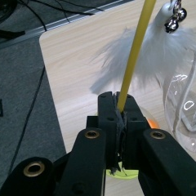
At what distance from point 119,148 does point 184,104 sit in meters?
0.308

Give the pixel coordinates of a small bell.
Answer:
(172, 24)

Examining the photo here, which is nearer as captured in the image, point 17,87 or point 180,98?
point 180,98

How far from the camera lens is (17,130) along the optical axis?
1073 mm

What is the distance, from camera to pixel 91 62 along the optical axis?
0.418 meters

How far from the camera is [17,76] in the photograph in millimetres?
1204

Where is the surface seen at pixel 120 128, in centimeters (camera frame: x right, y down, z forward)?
(1.1, 1.6, 9.0)

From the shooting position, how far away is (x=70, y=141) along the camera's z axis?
36.3 centimetres

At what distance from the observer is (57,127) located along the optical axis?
1046 millimetres

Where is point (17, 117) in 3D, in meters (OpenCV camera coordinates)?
(-0.500, 0.119, 1.102)

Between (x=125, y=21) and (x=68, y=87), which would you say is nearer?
(x=68, y=87)

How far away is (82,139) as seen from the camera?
7.1 cm

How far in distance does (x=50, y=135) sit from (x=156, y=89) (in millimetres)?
808

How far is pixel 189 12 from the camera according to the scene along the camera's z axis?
429 mm

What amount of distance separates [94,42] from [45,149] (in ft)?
2.547

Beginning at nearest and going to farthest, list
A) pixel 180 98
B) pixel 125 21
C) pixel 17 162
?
pixel 180 98, pixel 125 21, pixel 17 162

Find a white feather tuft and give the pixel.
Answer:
(154,57)

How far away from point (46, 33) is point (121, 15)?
0.201 m

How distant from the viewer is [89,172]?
0.177ft
